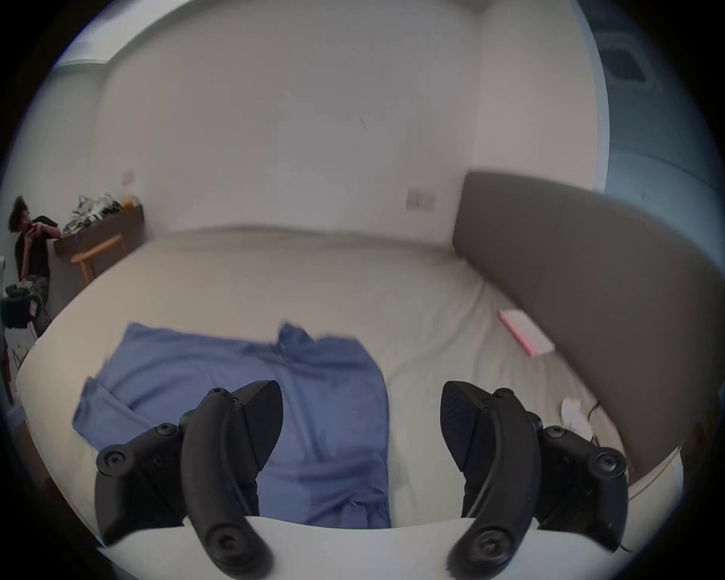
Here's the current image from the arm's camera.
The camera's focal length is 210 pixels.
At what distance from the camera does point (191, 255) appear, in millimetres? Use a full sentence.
The estimated depth of point (191, 255) from the camera is 790 millimetres.

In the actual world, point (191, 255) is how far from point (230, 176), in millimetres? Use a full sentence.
The Euclidean distance from point (191, 255) to point (230, 176) measures 559 millimetres.

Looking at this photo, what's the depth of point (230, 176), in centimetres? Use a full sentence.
The distance from the camera to point (230, 176) is 100.3 centimetres.

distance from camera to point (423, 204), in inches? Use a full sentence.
Relative to the camera, point (423, 204) sits at a depth of 46.9 inches.

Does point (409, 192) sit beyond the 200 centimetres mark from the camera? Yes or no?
No.

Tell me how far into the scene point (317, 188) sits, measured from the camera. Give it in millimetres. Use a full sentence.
Looking through the camera, point (317, 188) is about 1107 millimetres away.

